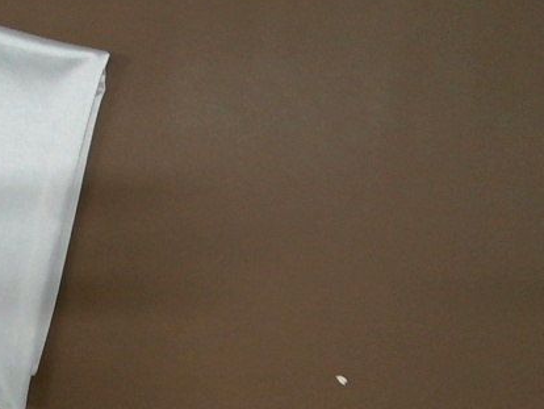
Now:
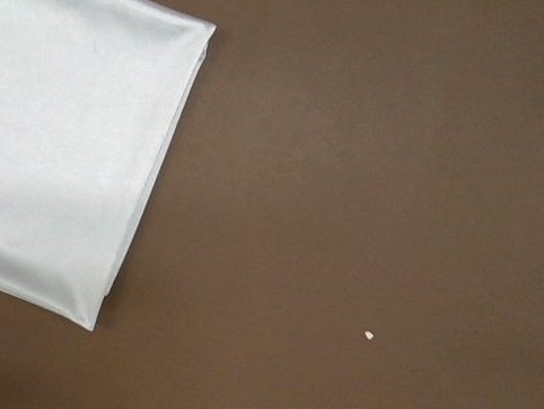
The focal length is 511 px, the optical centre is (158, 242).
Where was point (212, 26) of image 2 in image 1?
[105, 55]
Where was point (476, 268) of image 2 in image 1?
[454, 289]
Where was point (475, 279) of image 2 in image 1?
[454, 301]
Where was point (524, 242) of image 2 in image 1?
[506, 252]
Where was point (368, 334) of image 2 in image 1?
[340, 378]
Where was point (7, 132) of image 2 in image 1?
out of view
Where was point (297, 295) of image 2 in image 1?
[252, 345]
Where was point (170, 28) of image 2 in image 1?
[57, 63]
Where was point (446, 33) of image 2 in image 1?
[381, 24]
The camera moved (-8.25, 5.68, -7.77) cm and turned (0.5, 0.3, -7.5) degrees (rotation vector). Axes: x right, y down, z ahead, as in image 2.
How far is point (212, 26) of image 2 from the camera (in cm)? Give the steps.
In image 1: (105, 55)
Lens distortion: small
With the camera's turn undone = (105, 55) rotated by (-0.5, -0.3, 7.5) degrees = (127, 54)
Shift in x = 127 − 212 = -85 px
Pixels from centre = 127 − 158 = -31 px
Depth = (focal length × move right − pixels from centre × move ahead) ÷ shift = (511 × (-8.25) − (-31) × (-7.77)) ÷ (-85) = (-4215.75 − 240.87) ÷ (-85) = -4456.62 ÷ (-85) = 52.4 cm
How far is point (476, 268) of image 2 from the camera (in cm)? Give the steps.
In image 1: (454, 289)
Lens distortion: small
With the camera's turn undone = (454, 289) rotated by (-0.5, -0.3, 7.5) degrees = (442, 331)
Shift in y = 331 − 268 = 63 px
Pixels from centre = 331 − 242 = 89 px
Depth = (focal length × move down − pixels from centre × move ahead) ÷ shift = (511 × 5.68 − 89 × (-7.77)) ÷ 63 = (2902.48 − (-691.53)) ÷ 63 = 3594.01 ÷ 63 = 57.0 cm
